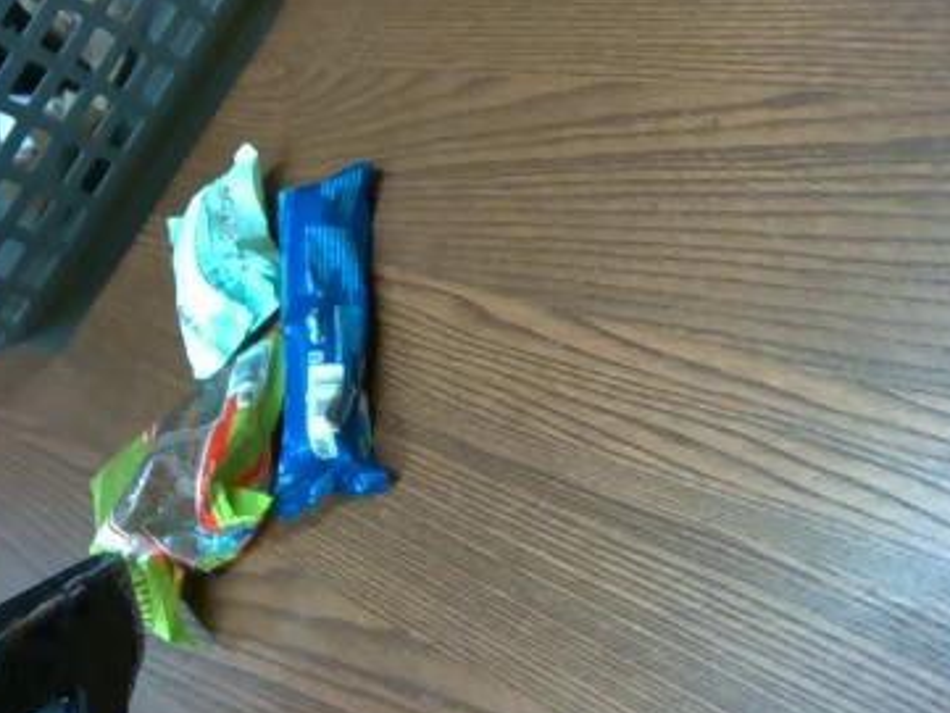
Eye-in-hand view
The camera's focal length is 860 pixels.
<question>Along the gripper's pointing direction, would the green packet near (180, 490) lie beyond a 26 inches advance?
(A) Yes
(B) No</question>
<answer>B</answer>
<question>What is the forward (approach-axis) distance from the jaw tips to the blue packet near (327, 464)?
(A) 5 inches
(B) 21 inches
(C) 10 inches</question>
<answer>C</answer>
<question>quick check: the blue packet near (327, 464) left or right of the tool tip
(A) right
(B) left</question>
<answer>B</answer>
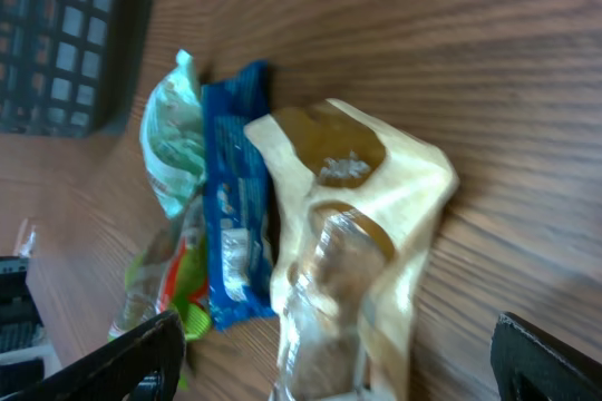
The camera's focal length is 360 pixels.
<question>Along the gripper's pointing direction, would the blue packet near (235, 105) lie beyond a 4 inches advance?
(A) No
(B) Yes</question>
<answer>B</answer>
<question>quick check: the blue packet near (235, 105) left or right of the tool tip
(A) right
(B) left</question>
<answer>B</answer>
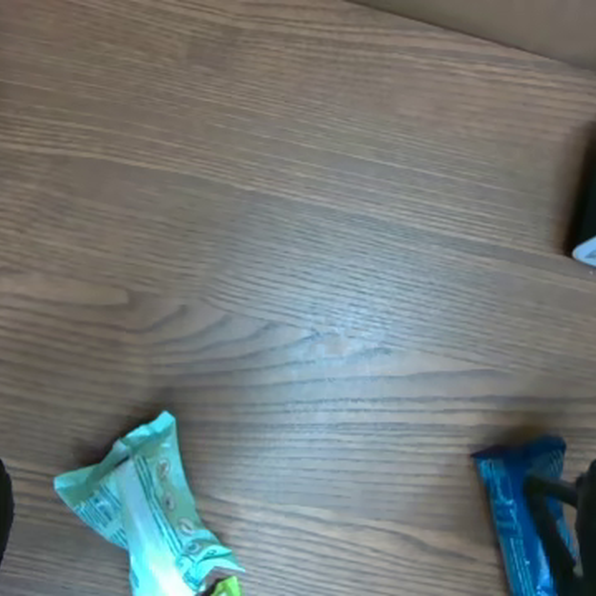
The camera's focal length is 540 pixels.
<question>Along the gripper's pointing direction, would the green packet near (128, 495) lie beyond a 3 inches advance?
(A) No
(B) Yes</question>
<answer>B</answer>
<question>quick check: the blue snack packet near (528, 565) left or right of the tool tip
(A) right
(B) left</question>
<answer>A</answer>
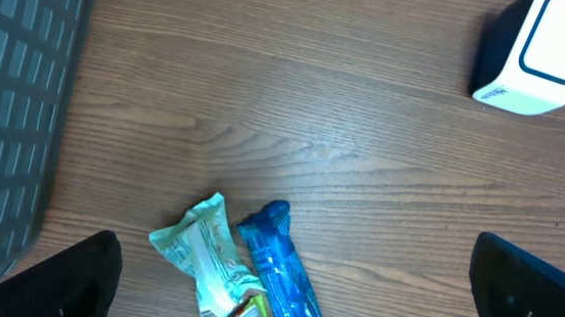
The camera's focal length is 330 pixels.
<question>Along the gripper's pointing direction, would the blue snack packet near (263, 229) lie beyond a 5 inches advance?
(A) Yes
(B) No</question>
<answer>A</answer>
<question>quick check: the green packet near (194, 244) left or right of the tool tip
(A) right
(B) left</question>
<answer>B</answer>
